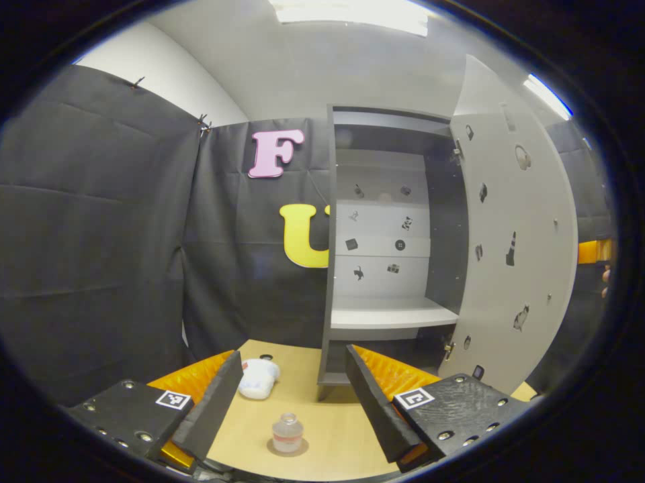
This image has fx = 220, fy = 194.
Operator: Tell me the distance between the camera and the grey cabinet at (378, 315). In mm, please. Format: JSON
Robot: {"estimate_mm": 543}
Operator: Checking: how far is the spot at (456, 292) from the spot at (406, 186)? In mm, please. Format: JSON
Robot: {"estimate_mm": 490}
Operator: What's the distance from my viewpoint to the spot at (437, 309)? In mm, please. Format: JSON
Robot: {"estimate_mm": 565}
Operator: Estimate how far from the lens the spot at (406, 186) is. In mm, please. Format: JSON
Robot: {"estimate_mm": 788}
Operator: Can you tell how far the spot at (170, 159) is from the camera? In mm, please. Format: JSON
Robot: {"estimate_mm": 846}
